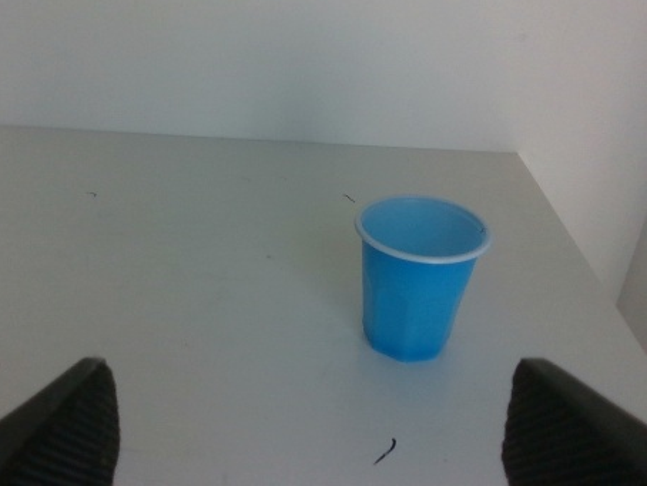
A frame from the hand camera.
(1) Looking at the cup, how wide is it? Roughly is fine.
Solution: Best guess: 6 cm.
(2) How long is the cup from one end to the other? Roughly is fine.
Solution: It measures roughly 9 cm.
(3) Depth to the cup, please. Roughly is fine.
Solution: Its depth is about 33 cm.
